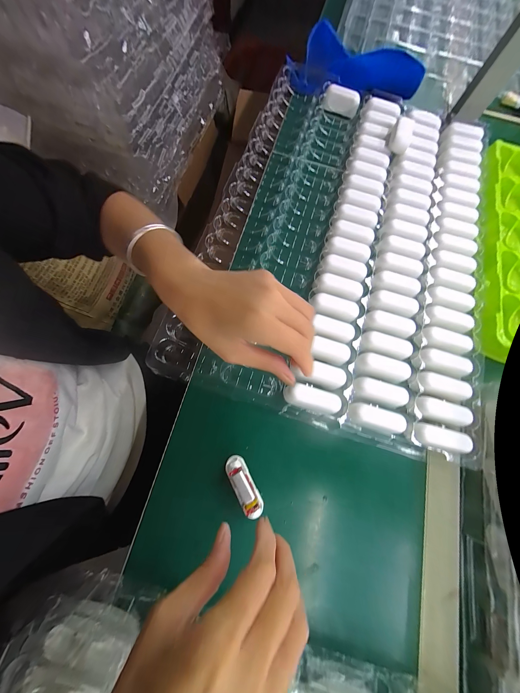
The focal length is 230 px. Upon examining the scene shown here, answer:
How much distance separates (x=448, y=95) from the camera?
0.488 meters

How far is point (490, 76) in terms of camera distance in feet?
1.225

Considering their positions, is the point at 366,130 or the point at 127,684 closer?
the point at 127,684

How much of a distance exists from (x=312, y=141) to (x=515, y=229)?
14.02 inches

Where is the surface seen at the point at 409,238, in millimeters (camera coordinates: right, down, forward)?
(215, -155, 338)

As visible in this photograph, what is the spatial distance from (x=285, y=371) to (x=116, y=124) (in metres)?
0.701

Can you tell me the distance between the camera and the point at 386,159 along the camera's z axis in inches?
14.96

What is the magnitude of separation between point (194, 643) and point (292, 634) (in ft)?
0.208

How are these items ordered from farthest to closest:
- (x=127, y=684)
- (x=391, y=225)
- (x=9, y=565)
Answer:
(x=391, y=225) > (x=9, y=565) > (x=127, y=684)

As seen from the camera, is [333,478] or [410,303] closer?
[410,303]

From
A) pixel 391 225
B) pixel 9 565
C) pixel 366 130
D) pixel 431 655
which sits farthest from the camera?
pixel 366 130

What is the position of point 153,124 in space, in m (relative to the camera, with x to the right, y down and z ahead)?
(-0.272, -0.568, 0.600)

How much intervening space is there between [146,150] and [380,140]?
57.0 cm

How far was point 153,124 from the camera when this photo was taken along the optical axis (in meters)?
0.600

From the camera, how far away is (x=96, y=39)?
0.421 metres

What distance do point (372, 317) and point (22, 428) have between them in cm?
37.6

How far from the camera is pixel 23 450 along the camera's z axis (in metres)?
0.199

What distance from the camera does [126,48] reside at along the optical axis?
465 millimetres

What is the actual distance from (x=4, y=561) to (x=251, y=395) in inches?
8.84

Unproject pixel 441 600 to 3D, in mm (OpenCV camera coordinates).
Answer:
(190, 266, 247)

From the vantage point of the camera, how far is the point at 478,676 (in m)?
0.232

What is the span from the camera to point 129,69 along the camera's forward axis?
49.9 cm

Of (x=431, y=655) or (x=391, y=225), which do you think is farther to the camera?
(x=391, y=225)
